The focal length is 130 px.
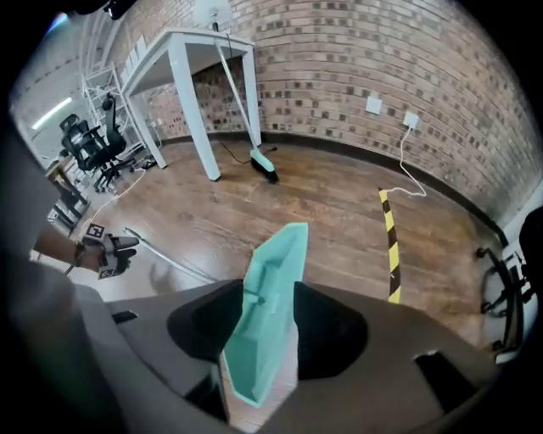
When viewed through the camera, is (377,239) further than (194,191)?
No

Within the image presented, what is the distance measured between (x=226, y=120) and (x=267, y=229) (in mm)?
1052

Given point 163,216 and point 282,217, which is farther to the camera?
point 163,216

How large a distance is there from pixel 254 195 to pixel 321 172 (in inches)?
14.83

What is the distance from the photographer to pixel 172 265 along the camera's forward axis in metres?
0.361

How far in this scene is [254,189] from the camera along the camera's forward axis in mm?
572

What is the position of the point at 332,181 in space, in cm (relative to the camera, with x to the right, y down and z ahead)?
(30.3, -17.0, 57.7)

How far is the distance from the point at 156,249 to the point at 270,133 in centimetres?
99.0

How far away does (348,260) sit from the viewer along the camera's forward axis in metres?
0.340

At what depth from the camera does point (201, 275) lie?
0.342 m

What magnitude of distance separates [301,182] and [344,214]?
0.243 metres

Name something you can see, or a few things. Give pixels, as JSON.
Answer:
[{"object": "teal pan", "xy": [267, 323]}]

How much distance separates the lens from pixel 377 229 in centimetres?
39.4

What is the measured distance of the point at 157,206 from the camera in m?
0.569

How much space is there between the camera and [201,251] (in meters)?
0.394

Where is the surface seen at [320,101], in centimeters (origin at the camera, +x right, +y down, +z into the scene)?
(29.8, -68.1, 57.5)

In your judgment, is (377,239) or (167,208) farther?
(167,208)

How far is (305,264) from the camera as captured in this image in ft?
1.144
